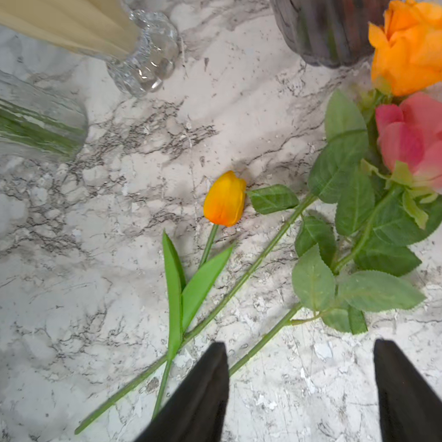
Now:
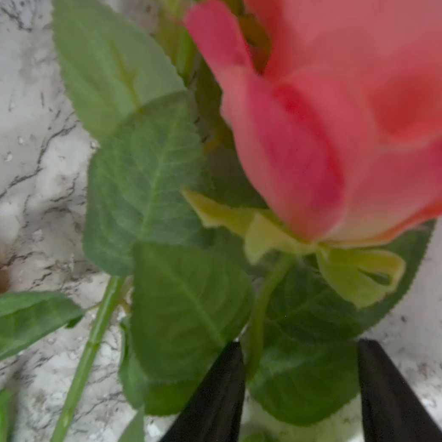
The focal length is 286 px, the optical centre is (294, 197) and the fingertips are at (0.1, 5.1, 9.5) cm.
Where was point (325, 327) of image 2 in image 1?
[396, 236]
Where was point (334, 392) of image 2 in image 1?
[395, 267]
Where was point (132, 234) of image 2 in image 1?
[330, 174]
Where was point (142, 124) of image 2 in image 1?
[348, 136]
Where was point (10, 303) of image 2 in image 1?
[275, 190]
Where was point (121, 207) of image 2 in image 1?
[332, 163]
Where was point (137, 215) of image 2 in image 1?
[336, 167]
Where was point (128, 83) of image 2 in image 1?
[343, 122]
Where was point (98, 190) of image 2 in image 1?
[326, 155]
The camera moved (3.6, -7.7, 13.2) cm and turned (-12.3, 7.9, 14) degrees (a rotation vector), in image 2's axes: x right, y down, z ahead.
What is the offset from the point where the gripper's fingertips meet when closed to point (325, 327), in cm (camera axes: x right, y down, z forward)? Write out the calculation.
In image 1: (396, 236)
Lens distortion: small
With the camera's turn undone = (396, 236) rotated by (12.3, -7.9, -14) degrees = (353, 154)
Shift in y = 154 - 327 = -173 px
Pixels from centre = 154 - 197 = -43 px
Depth = (focal length · move down - pixels from centre · move ahead) / shift = (286 · (-7.7) - (-43) · 13.2) / (-173) = (-2202.2 - (-567.6)) / (-173) = -1634.6 / (-173) = 9.4 cm
Right of the camera ≈ 1.0 cm
Down from the camera ≈ 4.0 cm
Offset = (right, down, depth) - fingertips = (1.0, 4.0, 9.4) - (0.1, 5.1, 9.5) = (0.9, -1.1, -0.1) cm
Between the fingers? maybe
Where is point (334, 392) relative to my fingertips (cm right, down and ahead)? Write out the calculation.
In image 1: (395, 267)
Lens distortion: small
With the camera's turn undone = (395, 267) rotated by (12.3, -7.9, -14) degrees = (357, 183)
Shift in y = 183 - 392 = -209 px
Pixels from centre = 183 - 197 = -14 px
Depth = (focal length · move down - pixels from centre · move ahead) / shift = (286 · (-7.7) - (-14) · 13.2) / (-209) = (-2202.2 - (-184.8)) / (-209) = -2017.4 / (-209) = 9.7 cm
Right of the camera ≈ 1.3 cm
Down from the camera ≈ 6.1 cm
Offset = (right, down, depth) - fingertips = (1.3, 6.1, 9.7) - (0.1, 5.1, 9.5) = (1.2, 1.0, 0.2) cm
Between the fingers? maybe
